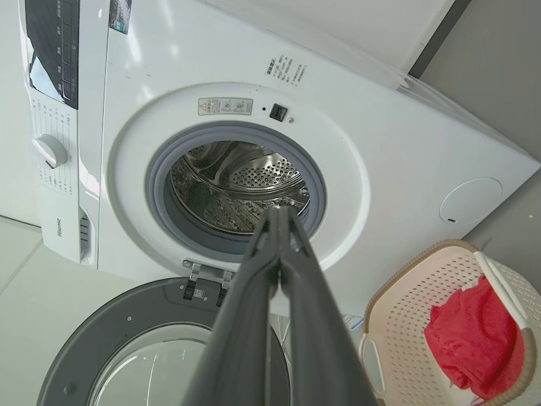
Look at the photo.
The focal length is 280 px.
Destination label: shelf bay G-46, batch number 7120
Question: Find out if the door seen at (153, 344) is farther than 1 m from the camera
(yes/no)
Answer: no

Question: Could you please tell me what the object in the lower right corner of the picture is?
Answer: A laundry basket

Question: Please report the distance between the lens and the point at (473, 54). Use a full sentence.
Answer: By my estimate, the point at (473, 54) is 0.72 m from the camera.

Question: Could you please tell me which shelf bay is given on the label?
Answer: Shelf bay G-46

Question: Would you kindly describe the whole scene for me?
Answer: A white front-loading washing machine appears tilted in the view, with its round door open and its metal drum visible. A pale perforated basket holding red cloth sits at the lower right, and dark grey gripper fingers reach up from the bottom centre.

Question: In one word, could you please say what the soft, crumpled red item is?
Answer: Cloth

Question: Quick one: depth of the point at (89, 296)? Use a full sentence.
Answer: The camera sees the point at (89, 296) at a depth of 1.18 m.

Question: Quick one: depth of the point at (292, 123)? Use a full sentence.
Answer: The z-distance from the camera to the point at (292, 123) is 0.44 m.

